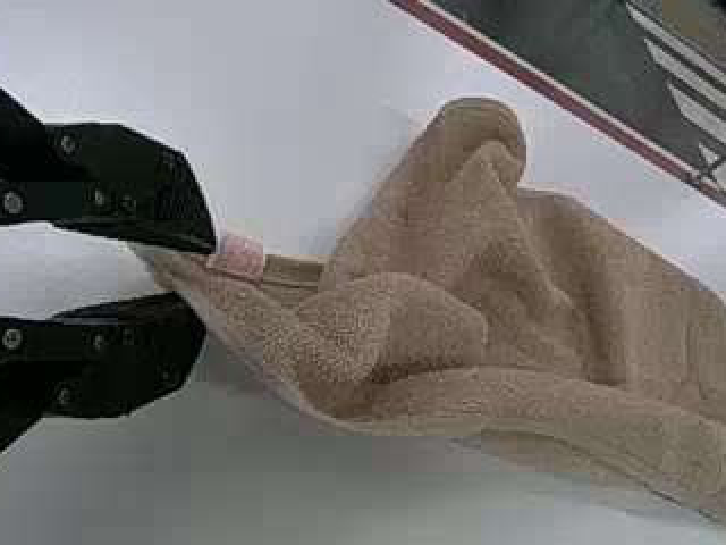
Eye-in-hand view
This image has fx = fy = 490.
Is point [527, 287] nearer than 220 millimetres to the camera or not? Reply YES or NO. NO
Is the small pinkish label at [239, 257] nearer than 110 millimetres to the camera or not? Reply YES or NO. NO
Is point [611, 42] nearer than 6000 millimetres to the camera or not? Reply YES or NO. YES
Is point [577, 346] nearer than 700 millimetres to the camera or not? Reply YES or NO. YES
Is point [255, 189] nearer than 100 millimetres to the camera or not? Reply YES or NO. NO
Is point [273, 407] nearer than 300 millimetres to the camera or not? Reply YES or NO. YES
